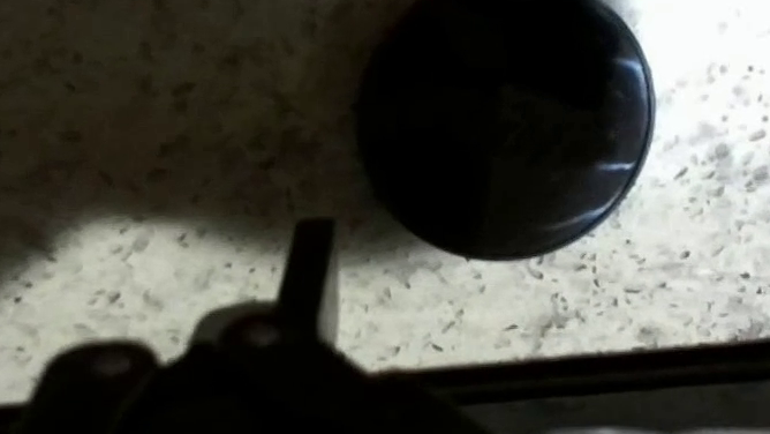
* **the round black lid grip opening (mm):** 75
